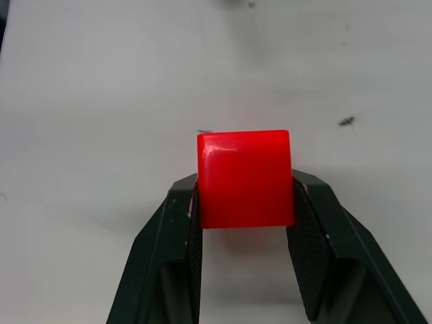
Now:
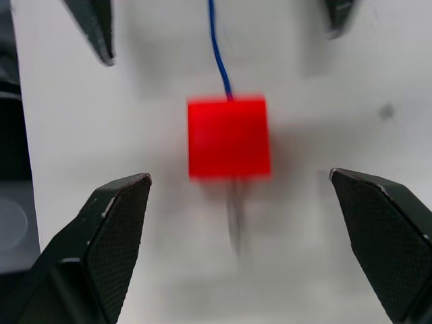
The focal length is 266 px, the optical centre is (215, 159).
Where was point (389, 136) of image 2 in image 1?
[353, 163]
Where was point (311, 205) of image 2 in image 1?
hidden
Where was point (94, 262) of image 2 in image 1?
on the gripper
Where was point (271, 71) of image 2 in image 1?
[242, 80]
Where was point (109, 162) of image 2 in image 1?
[65, 139]
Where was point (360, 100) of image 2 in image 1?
[327, 122]
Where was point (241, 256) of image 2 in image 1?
hidden
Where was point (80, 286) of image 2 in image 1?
on the gripper
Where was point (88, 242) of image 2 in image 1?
on the gripper
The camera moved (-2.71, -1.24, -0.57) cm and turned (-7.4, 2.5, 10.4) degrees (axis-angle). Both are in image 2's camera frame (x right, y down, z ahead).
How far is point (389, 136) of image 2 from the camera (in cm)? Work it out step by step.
In image 1: (353, 163)
Lens distortion: small
With the camera's turn undone = (353, 163) rotated by (7.4, -2.5, -10.4) degrees = (336, 105)
Shift in x = 336 − 389 = -53 px
Pixels from centre = 336 − 215 = 121 px
Depth = (focal length × move right − pixels from centre × move ahead) / shift = (266 × (-2.71) − 121 × (-0.57)) / (-53) = (-720.86 − (-68.97)) / (-53) = -651.89 / (-53) = 12.3 cm
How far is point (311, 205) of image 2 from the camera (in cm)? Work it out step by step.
In image 1: hidden, so can't triangulate
Depth ≈ 11.5 cm
